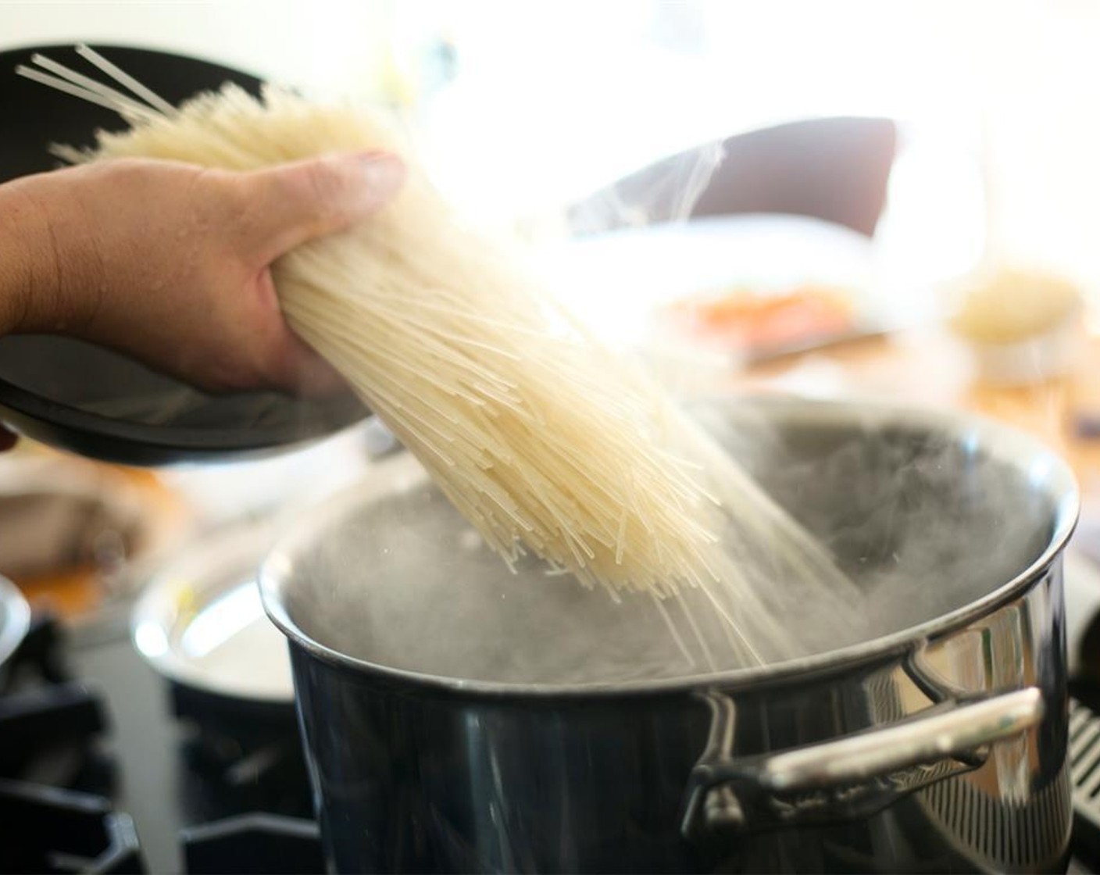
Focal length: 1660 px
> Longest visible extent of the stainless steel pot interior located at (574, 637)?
close to 29.4 centimetres
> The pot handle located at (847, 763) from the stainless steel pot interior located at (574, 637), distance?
About 20.2 centimetres apart.
